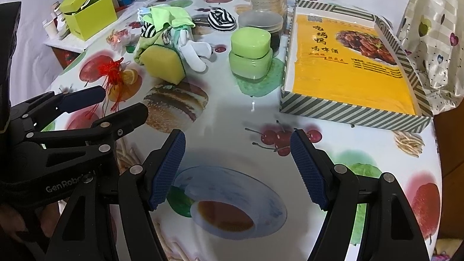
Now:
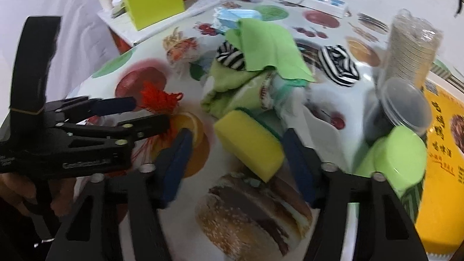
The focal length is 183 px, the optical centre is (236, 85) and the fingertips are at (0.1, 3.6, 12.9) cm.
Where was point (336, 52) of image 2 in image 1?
[217, 12]
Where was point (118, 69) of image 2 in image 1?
[78, 64]
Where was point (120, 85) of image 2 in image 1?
[82, 71]
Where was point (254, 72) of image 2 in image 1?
[160, 31]
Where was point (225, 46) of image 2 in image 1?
[144, 25]
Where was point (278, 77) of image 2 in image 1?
[172, 29]
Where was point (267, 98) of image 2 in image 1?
[166, 39]
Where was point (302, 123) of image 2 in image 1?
[189, 47]
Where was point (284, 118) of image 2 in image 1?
[179, 49]
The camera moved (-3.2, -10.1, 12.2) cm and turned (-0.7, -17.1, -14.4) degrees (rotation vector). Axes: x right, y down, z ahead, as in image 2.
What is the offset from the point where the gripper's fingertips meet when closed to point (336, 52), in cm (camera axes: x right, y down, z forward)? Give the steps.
In image 1: (217, 12)
Lens distortion: too large to triangulate
Estimated depth ≈ 22.0 cm
Right of the camera ≈ 13.7 cm
Down from the camera ≈ -4.5 cm
From the fingertips = (right, down, depth) - fingertips = (13.7, -4.5, 22.0) - (0.1, 3.6, 12.9) = (13.6, -8.1, 9.1) cm
Between the fingers? no
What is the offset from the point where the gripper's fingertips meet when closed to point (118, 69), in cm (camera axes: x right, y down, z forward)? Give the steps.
In image 1: (78, 64)
Lens distortion: too large to triangulate
Estimated depth ≈ 26.5 cm
Right of the camera ≈ -20.0 cm
Down from the camera ≈ -2.8 cm
From the fingertips = (right, down, depth) - fingertips = (-20.0, -2.8, 26.5) - (0.1, 3.6, 12.9) = (-20.1, -6.4, 13.6) cm
Between the fingers? no
